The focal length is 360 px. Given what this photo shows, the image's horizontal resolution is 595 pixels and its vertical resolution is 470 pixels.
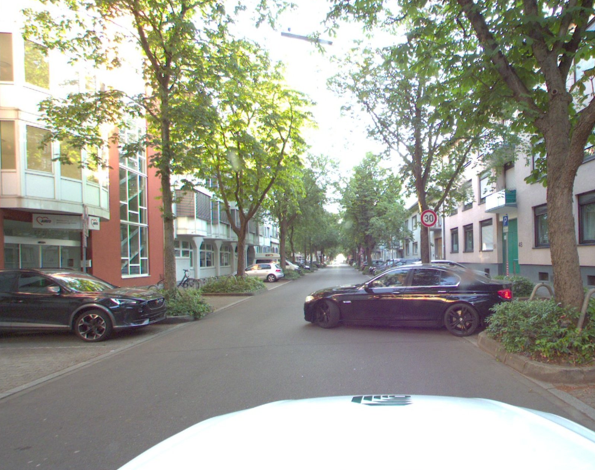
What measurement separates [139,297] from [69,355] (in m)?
1.86

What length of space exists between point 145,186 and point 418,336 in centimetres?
2036

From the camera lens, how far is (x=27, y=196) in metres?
14.4

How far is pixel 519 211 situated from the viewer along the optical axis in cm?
1623

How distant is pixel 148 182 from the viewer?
23685mm

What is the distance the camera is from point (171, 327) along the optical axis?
9.96 m

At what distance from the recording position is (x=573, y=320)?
436 cm

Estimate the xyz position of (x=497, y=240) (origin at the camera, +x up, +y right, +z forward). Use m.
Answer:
(-0.24, 11.53, 18.94)

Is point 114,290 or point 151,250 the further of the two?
point 151,250

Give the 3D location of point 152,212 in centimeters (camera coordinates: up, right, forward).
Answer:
(125, -806, 2384)

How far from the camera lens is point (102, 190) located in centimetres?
1712

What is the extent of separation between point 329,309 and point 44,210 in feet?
37.5

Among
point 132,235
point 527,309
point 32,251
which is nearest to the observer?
point 527,309

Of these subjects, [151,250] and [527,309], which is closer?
[527,309]

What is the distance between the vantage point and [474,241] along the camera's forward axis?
22480 mm

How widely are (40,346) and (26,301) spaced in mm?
1063

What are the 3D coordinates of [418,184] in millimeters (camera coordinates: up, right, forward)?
(1740, 4200, 11937)

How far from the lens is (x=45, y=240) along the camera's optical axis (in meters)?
16.7

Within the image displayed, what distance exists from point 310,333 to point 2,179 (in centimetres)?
1235

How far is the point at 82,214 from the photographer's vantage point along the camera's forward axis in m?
15.8

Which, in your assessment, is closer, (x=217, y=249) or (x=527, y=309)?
(x=527, y=309)

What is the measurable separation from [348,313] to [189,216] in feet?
66.5

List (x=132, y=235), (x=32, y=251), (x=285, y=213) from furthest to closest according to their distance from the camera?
(x=285, y=213)
(x=132, y=235)
(x=32, y=251)
